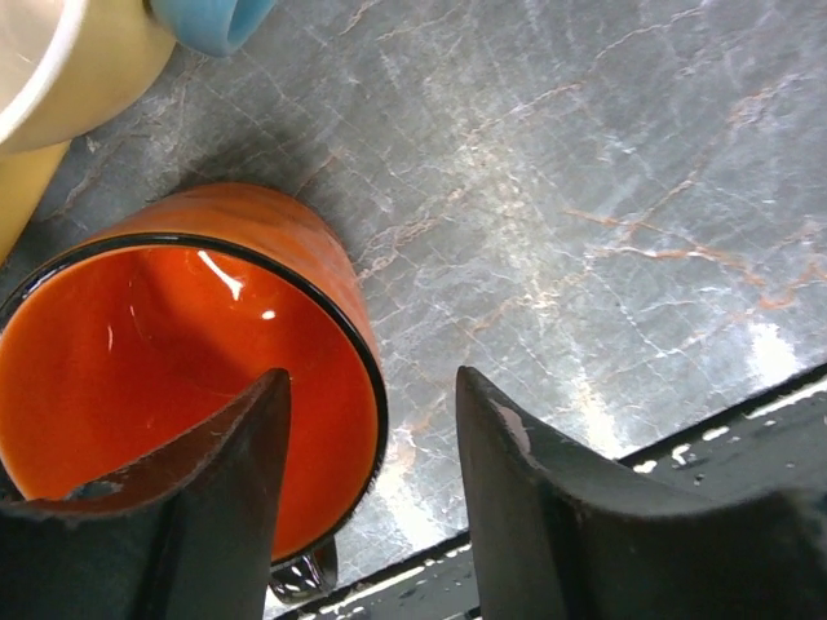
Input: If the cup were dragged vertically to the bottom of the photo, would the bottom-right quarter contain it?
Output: no
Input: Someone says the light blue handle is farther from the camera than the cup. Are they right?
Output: no
